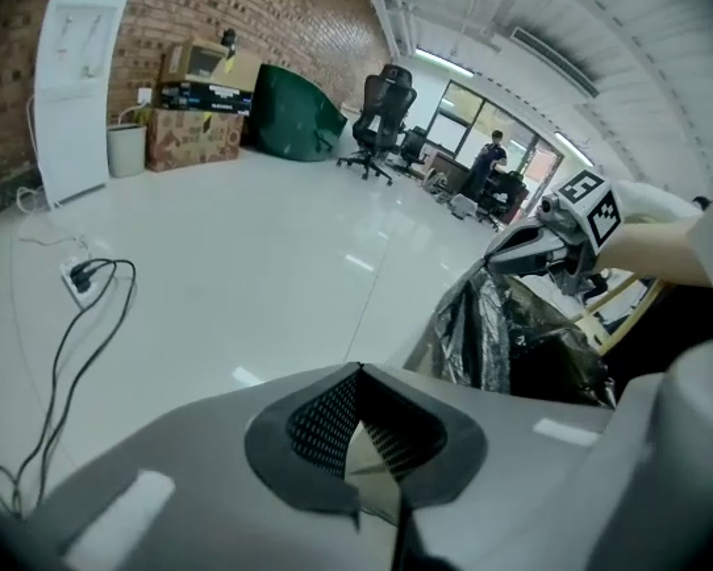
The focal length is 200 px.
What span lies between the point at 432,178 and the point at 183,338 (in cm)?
402.1

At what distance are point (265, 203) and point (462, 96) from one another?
5.571 metres

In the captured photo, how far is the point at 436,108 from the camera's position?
349.3 cm

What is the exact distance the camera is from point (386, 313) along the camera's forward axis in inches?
22.72

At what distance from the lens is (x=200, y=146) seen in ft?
2.653

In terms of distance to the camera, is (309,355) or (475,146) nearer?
(309,355)

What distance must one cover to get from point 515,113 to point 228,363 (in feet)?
21.159

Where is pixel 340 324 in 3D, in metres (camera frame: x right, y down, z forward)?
(-0.041, 0.097, 0.490)

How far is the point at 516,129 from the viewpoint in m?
3.207

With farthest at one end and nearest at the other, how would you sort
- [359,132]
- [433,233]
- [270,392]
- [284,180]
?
1. [359,132]
2. [433,233]
3. [284,180]
4. [270,392]

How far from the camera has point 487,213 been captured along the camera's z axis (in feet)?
10.709

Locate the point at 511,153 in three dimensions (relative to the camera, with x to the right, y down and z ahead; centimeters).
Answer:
(391.0, -325.1, 359.2)

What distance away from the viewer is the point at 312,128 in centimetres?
140.1

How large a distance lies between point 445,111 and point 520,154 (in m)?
2.222

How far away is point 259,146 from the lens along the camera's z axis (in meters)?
1.461

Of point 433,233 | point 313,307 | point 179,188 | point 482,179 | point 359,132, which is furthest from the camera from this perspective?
point 482,179

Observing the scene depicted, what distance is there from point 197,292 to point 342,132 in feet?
8.178

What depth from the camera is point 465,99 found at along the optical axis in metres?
3.202

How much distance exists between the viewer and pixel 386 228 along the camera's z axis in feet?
3.558

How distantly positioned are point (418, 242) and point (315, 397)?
114.8 centimetres

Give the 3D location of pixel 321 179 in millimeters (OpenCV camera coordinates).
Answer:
(-265, -798, 1363)
